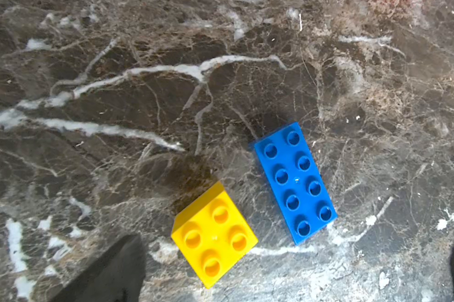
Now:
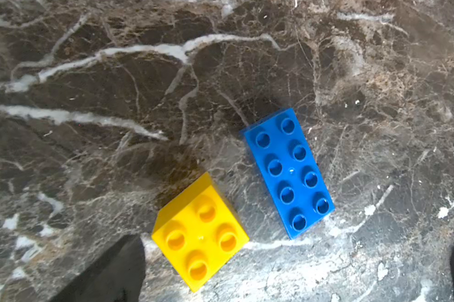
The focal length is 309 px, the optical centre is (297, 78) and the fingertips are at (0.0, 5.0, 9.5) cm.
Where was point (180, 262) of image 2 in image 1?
[196, 259]
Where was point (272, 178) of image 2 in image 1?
[279, 186]
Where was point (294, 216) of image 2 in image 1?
[299, 223]
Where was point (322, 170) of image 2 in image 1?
[326, 181]
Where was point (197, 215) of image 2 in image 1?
[211, 217]
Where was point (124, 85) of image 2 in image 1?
[147, 101]
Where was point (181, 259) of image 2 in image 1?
[197, 257]
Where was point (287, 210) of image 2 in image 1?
[293, 217]
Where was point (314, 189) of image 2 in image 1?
[317, 198]
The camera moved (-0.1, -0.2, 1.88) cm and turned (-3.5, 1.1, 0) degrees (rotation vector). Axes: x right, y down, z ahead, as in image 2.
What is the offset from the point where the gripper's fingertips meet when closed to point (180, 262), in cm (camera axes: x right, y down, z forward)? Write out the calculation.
Match in image 1: (196, 259)
Lens distortion: small
With the camera's turn undone = (196, 259) rotated by (3.5, -1.1, 0) degrees = (193, 236)
Disparity in y = 236 - 262 = -26 px
Pixels from centre = 236 - 78 = 158 px
Depth = (focal length · move down - pixels from centre · move ahead) / disparity = (309 · (-0.2) - 158 · 1.88) / (-26) = (-61.8 - 297.04) / (-26) = -358.84 / (-26) = 13.8 cm
Right of the camera ≈ -5.2 cm
Down from the camera ≈ 7.7 cm
From the fingertips = (right, down, depth) - fingertips = (-5.2, 7.7, 13.8) - (0.0, 5.0, 9.5) = (-5.2, 2.7, 4.3) cm
Would the fingertips close on that exact spot? no
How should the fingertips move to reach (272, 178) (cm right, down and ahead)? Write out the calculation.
Match in image 1: (279, 186)
Lens distortion: small
With the camera's turn undone = (279, 186) rotated by (3.5, -1.1, 0) degrees = (273, 165)
Disparity in y = 165 - 178 = -13 px
Pixels from centre = 165 - 78 = 87 px
Depth = (focal length · move down - pixels from centre · move ahead) / disparity = (309 · (-0.2) - 87 · 1.88) / (-13) = (-61.8 - 163.56) / (-13) = -225.36 / (-13) = 17.3 cm
Right of the camera ≈ -1.4 cm
Down from the camera ≈ 5.2 cm
From the fingertips = (right, down, depth) - fingertips = (-1.4, 5.2, 17.3) - (0.0, 5.0, 9.5) = (-1.4, 0.2, 7.8) cm
Would the fingertips close on that exact spot? no
